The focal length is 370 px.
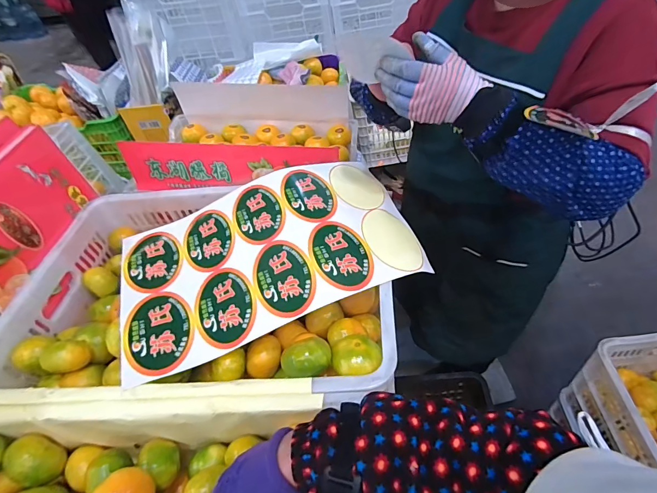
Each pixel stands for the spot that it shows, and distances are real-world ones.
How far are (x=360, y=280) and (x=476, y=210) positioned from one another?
1.038 feet

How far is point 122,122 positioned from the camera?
48.69 inches

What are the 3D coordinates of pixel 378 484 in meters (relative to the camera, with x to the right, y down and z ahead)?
(0.042, 0.196, 0.301)

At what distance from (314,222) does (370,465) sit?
1.263 ft

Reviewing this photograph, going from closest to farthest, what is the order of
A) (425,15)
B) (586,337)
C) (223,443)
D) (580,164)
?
1. (580,164)
2. (223,443)
3. (425,15)
4. (586,337)

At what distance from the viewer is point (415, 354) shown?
132.2 centimetres

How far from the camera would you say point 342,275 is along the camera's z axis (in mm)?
552

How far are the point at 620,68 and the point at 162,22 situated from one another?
115.6 cm

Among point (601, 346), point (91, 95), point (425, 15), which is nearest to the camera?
point (425, 15)

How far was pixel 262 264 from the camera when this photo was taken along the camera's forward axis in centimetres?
58.3

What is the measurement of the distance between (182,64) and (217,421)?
112.4 centimetres

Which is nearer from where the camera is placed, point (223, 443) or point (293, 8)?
point (223, 443)

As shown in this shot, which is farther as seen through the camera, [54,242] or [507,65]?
[54,242]

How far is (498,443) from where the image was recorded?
1.003ft

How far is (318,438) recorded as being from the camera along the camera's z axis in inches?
12.88

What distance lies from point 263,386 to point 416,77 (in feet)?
1.46

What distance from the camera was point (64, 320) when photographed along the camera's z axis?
0.70 metres

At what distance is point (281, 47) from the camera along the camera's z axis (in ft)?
4.03

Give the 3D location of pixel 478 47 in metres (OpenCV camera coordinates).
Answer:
(0.249, -0.328, 0.588)

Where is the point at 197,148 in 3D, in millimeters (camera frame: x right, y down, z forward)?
(-269, -203, 796)

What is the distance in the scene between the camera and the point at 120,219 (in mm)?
818

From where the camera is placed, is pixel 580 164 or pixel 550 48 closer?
pixel 580 164

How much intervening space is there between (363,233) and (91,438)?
0.47 m
